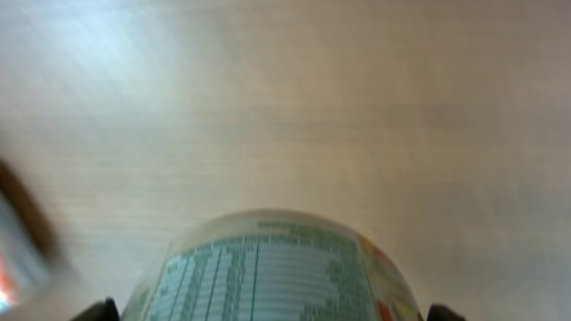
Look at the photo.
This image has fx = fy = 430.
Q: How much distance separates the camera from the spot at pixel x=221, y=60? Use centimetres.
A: roughly 18.1 centimetres
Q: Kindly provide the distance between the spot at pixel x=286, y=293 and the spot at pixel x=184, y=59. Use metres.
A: roughly 0.139 metres
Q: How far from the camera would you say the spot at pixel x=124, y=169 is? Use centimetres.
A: roughly 20.3 centimetres
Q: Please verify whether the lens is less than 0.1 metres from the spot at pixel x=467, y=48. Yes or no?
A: no
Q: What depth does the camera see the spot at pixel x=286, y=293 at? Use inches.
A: roughly 2.7 inches
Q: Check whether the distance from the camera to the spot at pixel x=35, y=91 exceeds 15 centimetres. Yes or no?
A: yes
